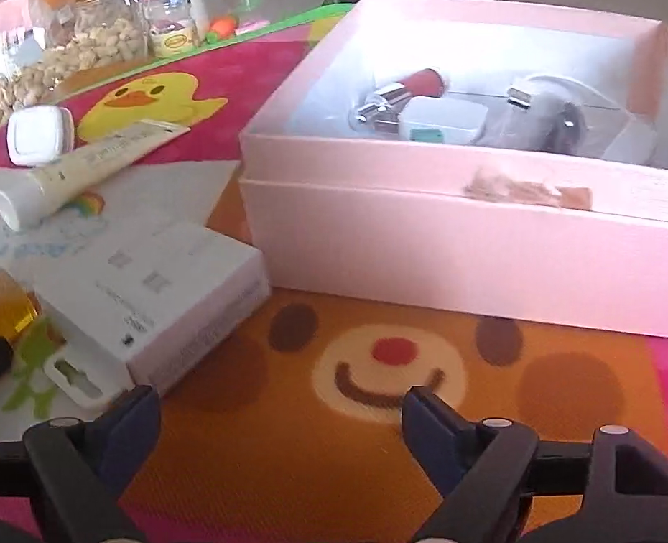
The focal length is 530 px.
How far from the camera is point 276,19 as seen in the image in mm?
949

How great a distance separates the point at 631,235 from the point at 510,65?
0.20m

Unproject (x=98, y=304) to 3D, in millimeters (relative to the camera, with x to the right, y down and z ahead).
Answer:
(-85, 12, 180)

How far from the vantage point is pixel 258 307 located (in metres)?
0.21

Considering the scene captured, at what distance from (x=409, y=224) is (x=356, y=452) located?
0.07 meters

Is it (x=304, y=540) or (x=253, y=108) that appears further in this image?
(x=253, y=108)

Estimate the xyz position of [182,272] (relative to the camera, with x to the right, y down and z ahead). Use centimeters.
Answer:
(-5.5, 0.0, 19.1)

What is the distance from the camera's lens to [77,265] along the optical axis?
0.649 ft

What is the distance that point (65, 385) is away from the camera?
18.4 cm

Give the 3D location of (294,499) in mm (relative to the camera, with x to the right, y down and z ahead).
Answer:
(-11, 67, 147)

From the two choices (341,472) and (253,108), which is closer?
(341,472)

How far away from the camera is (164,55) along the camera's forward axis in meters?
0.78

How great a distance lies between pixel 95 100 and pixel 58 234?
0.630ft

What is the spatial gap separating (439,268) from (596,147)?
0.13 metres

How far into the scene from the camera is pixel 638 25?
26.4 cm

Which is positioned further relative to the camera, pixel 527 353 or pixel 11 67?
pixel 11 67

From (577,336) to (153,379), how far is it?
0.15 meters

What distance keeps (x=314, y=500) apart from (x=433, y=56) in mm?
274

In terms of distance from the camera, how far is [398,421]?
16.4 centimetres

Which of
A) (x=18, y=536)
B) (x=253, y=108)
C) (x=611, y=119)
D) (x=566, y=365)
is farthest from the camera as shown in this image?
(x=253, y=108)

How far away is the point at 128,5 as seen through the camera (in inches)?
24.63

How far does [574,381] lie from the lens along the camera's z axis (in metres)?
0.17

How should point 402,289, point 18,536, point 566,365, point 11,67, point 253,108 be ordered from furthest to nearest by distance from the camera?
1. point 11,67
2. point 253,108
3. point 402,289
4. point 566,365
5. point 18,536
